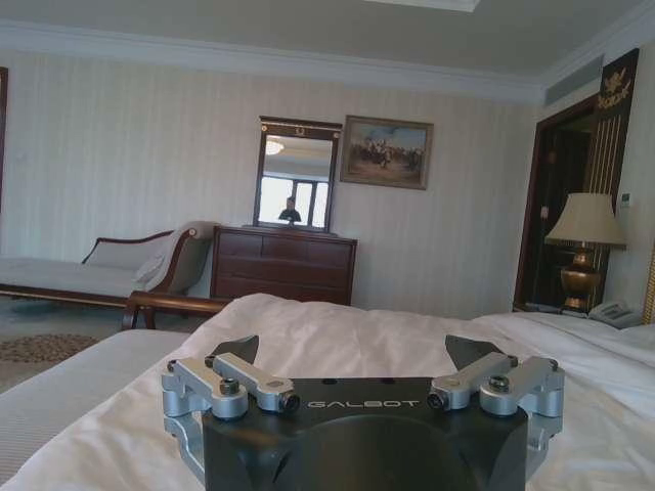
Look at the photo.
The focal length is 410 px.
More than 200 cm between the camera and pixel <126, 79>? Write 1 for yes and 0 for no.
1
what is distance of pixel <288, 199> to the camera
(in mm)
Estimated at 3647 mm.
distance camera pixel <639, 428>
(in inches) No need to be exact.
It's 35 in away.
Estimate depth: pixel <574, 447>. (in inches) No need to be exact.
Depth: 29 in.
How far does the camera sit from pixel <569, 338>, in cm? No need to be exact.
Maybe 127 cm.
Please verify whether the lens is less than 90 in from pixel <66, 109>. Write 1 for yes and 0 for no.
0
